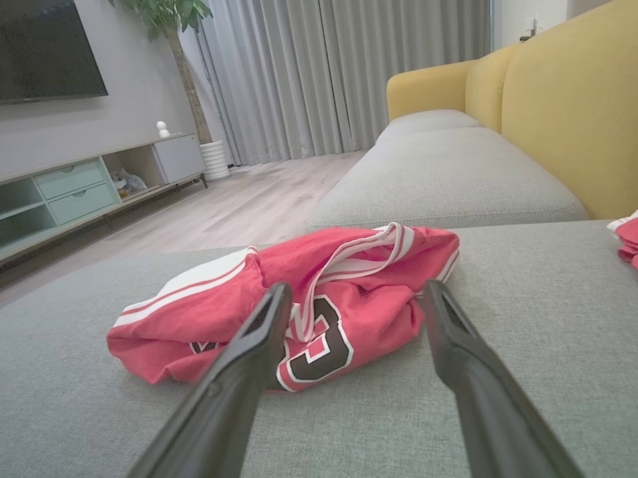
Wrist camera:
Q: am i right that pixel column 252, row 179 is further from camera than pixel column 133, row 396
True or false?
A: True
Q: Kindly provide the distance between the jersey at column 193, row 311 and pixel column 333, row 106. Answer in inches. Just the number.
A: 147.0
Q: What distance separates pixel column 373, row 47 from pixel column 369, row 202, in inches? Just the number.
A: 127.8
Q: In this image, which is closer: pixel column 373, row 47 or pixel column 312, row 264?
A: pixel column 312, row 264
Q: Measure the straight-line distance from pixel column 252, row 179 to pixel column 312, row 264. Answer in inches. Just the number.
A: 119.4
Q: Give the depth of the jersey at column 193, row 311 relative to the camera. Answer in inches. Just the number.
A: 9.5
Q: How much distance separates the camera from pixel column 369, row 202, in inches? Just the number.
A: 27.1
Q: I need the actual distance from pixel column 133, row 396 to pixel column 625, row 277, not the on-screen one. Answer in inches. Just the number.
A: 16.5
